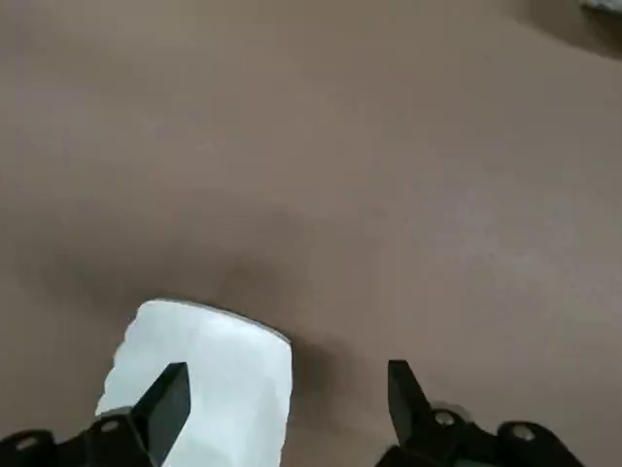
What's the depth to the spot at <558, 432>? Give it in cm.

19.8 cm.

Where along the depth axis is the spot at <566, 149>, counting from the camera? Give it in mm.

212 mm.

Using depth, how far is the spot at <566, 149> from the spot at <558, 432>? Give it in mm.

154 mm.

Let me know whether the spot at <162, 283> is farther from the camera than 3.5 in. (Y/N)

Y.

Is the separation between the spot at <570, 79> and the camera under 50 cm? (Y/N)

Y.

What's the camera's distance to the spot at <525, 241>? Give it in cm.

20.8 cm.

